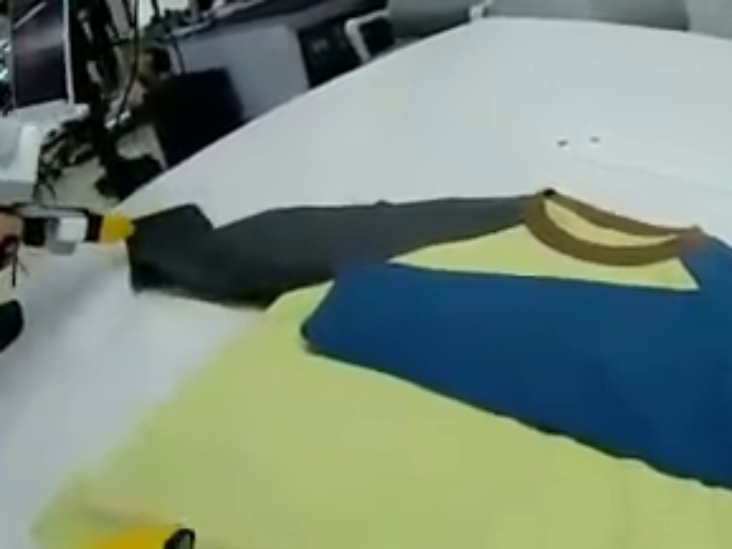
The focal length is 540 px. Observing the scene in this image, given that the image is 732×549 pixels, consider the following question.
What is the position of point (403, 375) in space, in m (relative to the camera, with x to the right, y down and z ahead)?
(0.021, 0.057, 0.296)

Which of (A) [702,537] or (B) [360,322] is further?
(B) [360,322]

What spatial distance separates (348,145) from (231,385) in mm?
358

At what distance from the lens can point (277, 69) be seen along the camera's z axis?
7.264ft

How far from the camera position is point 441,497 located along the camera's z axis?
230 mm

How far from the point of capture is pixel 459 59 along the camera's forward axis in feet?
2.688

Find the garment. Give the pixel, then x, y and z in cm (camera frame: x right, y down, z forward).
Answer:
[479,504], at (4.8, 10.4, 22.1)

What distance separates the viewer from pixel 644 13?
5.256 feet

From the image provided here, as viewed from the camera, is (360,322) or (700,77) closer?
(360,322)

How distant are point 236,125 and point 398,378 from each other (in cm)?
247.5

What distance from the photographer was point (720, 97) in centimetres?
52.6

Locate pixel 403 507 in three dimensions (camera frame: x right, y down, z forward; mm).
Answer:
(14, 107, 231)

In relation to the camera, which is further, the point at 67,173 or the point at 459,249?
the point at 67,173

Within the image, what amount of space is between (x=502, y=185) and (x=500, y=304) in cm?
16.3

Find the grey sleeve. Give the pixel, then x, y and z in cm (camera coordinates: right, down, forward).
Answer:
[307,244], at (-4.8, -2.5, 43.4)

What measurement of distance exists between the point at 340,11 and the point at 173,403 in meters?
2.193

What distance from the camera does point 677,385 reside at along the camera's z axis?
235 mm

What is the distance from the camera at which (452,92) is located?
0.679 meters

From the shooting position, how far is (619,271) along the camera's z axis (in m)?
0.316
